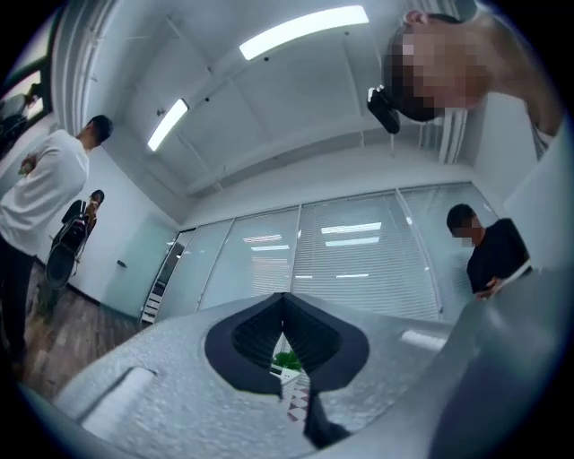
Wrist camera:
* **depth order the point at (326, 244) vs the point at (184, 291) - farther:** point at (184, 291)
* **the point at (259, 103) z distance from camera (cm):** 157
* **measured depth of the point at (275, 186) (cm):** 215
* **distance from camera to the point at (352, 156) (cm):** 183
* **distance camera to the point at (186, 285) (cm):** 164
